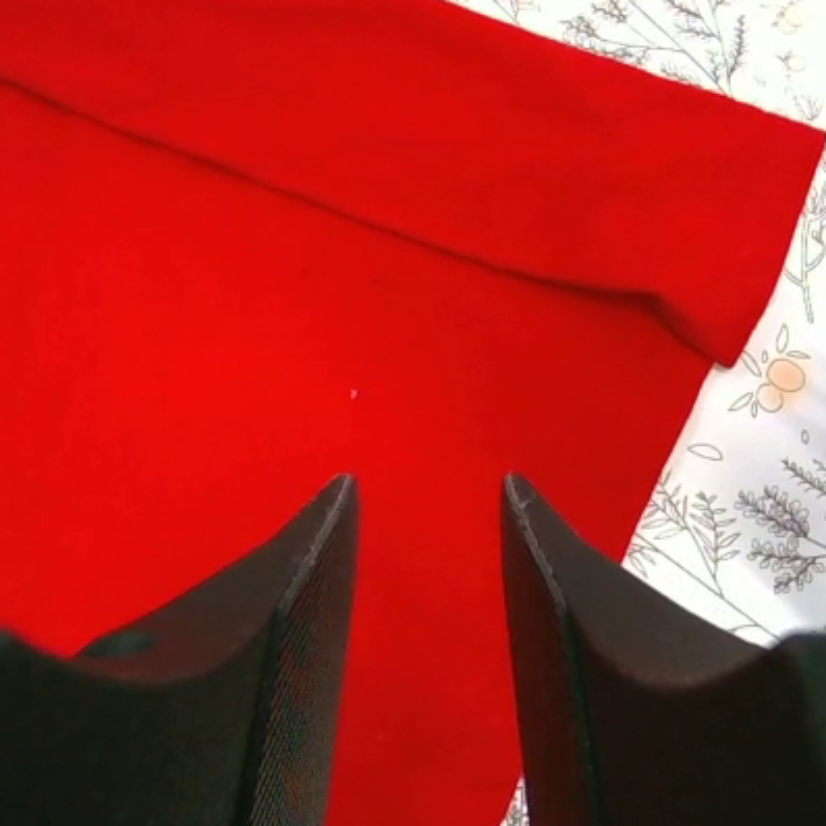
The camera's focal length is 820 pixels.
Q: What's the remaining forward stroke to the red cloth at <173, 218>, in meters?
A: 0.158 meters
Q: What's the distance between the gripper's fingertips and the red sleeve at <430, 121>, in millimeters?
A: 191 millimeters
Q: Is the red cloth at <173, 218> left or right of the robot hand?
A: Left
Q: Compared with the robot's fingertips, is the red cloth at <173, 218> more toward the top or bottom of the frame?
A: Top
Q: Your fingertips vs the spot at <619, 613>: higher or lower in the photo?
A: Higher
